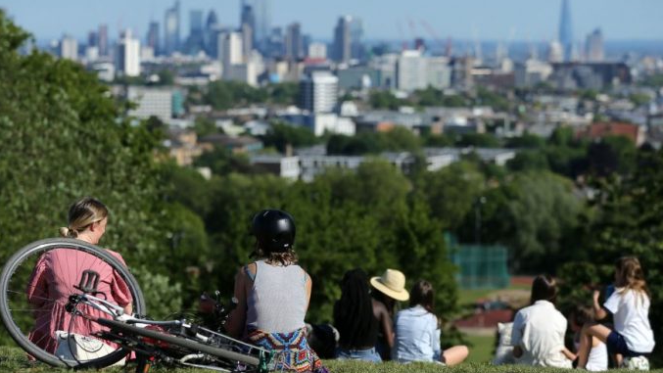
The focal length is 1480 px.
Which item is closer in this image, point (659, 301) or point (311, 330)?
point (311, 330)

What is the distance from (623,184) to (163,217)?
8869 mm

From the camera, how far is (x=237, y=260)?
32591 mm

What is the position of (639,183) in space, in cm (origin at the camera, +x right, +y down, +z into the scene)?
(467, -4, 2249)

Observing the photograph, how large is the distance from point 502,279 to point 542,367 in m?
58.2

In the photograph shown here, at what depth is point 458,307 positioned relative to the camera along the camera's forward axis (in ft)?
122

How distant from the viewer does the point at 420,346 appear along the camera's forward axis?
1040 centimetres

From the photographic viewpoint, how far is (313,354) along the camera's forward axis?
7.36 m

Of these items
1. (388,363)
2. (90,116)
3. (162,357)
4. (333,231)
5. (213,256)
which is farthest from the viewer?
(213,256)

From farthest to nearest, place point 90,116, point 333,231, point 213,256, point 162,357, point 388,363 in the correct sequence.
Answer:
point 213,256
point 333,231
point 90,116
point 388,363
point 162,357

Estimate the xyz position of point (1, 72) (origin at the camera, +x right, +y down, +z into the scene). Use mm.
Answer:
(-4961, -1708, 22279)

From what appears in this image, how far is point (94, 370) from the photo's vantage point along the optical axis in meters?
6.83

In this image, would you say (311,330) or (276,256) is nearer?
(276,256)

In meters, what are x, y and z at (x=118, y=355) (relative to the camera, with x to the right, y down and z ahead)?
(-0.98, 0.78, 6.83)

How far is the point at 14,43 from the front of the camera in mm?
26709

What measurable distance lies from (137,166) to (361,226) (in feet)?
36.2

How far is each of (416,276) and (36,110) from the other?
17453 mm

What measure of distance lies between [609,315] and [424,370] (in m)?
4.87

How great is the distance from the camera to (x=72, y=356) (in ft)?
22.6

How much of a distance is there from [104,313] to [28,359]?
0.82m

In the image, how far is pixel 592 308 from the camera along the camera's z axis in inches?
425

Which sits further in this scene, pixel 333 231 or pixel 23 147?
pixel 333 231

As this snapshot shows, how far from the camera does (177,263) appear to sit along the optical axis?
33147 millimetres
